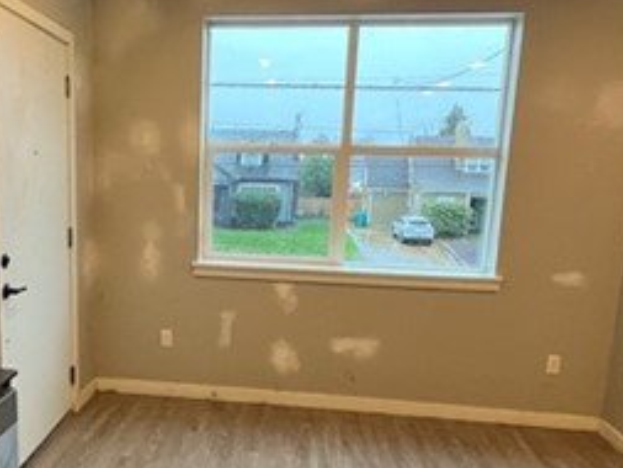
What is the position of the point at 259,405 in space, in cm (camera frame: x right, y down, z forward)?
(-35, 109, 381)

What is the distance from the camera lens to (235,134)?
148 inches

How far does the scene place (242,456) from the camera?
310 centimetres

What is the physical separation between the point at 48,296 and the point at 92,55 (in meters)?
1.48

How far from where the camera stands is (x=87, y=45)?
136 inches

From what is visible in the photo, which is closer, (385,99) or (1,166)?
(1,166)

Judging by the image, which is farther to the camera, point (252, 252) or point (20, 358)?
point (252, 252)

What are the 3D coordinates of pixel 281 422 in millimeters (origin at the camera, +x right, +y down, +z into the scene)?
(-199, 1120, 3579)

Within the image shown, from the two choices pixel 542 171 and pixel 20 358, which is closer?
pixel 20 358

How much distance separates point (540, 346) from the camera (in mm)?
3786

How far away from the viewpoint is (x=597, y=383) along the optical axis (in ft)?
12.5

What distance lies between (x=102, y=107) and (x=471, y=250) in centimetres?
237

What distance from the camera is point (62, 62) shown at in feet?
10.1

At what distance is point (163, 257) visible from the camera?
12.2 feet

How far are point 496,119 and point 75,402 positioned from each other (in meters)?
2.94

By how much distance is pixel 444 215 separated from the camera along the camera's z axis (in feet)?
12.6

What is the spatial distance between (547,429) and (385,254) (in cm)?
138

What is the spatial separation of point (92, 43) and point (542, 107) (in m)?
2.55

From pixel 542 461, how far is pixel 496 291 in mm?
942

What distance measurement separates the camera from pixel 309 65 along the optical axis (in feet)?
12.3

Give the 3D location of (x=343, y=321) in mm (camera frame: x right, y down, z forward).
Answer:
(159, 543, 3787)
